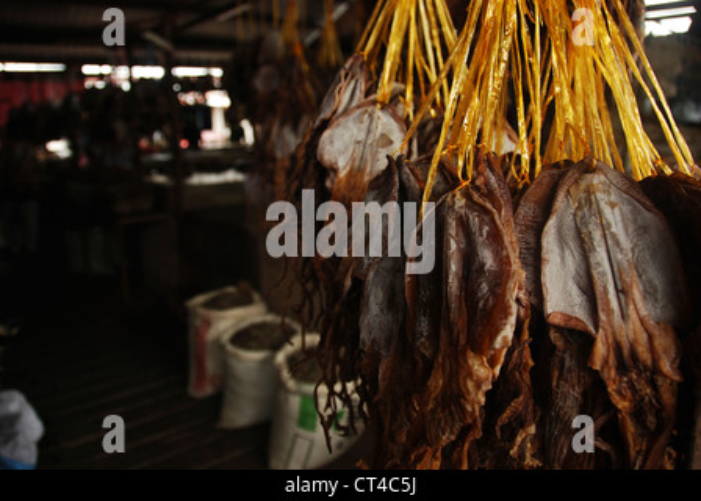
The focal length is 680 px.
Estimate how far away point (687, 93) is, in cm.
208.5
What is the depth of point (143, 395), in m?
3.727
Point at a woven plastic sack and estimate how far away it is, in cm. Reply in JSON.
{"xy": [302, 420], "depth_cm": 283.9}
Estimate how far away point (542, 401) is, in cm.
130.0
